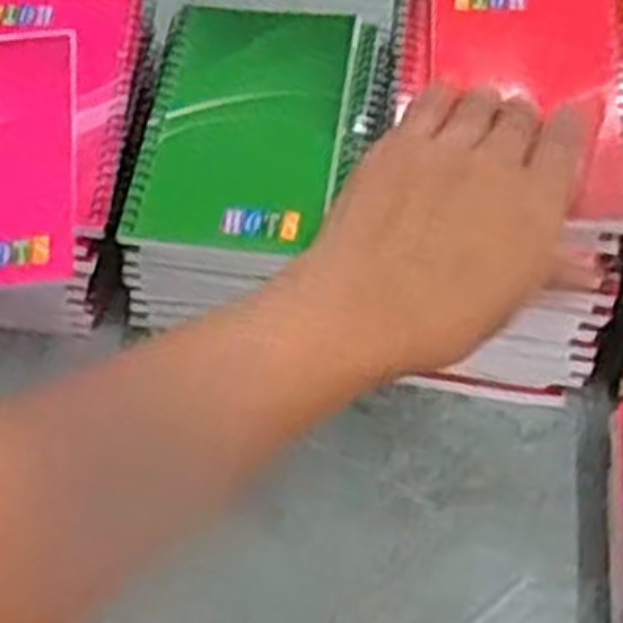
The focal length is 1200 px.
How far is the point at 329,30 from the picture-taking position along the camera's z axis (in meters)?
0.53

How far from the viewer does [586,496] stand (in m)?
0.51

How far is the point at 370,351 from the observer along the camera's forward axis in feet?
1.17

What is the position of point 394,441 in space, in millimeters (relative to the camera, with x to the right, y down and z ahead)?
(35, 55, 524)

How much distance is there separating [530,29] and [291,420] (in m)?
0.24

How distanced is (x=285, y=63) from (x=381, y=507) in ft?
0.64

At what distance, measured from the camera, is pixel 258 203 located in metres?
0.48

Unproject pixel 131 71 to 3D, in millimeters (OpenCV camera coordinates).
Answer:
(-81, -108, 529)

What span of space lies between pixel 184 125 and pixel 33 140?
0.208ft

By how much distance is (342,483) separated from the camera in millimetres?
511

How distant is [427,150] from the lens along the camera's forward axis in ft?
1.34

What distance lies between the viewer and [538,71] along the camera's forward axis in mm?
480

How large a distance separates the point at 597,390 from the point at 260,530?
0.523 ft

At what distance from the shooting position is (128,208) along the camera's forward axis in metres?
0.48

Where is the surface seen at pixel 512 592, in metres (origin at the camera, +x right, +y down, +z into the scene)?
(0.080, 0.111, 0.492)

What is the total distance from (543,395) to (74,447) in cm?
27.6

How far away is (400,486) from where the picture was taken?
1.686 feet

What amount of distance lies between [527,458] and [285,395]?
8.35 inches
